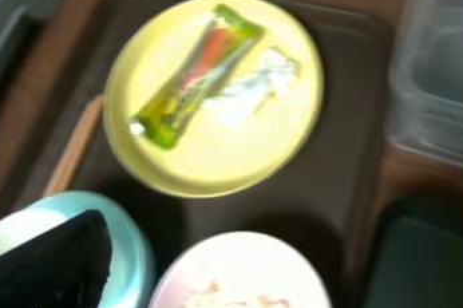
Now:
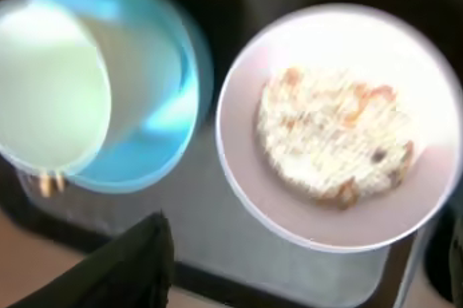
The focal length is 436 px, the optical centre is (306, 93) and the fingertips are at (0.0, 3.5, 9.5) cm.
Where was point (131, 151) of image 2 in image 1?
out of view
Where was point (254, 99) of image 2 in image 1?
[181, 303]
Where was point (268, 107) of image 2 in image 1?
out of view
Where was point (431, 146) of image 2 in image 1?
out of view
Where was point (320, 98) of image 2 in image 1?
[232, 307]
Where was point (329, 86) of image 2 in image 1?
[240, 298]
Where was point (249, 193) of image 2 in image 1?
out of view
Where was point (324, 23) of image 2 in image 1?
[238, 244]
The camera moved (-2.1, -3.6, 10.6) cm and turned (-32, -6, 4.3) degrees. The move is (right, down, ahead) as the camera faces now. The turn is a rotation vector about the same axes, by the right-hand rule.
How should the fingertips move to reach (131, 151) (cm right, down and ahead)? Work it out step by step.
In image 1: out of view, so can't triangulate
Estimated depth ≈ 24.5 cm
Right of the camera = (x − centre x) × depth ÷ focal length = (131 − 306) × 24.5 ÷ 436 = -9.8 cm
Down from the camera = (y − centre y) × depth ÷ focal length = (151 − 93) × 24.5 ÷ 436 = 3.3 cm
From the fingertips = (right, down, depth) − fingertips = (-9.8, 3.3, 24.5) − (0.0, 3.5, 9.5) = (-9.8, -0.2, 15.0) cm
Between the fingers? no
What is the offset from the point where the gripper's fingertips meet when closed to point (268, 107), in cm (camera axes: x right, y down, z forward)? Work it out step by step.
In image 1: out of view, so can't triangulate
Estimated depth ≈ 24.9 cm
Right of the camera = (x − centre x) × depth ÷ focal length = (268 − 306) × 24.9 ÷ 436 = -2.2 cm
Down from the camera = (y − centre y) × depth ÷ focal length = (107 − 93) × 24.9 ÷ 436 = 0.8 cm
From the fingertips = (right, down, depth) − fingertips = (-2.2, 0.8, 24.9) − (0.0, 3.5, 9.5) = (-2.2, -2.7, 15.4) cm
Between the fingers? no
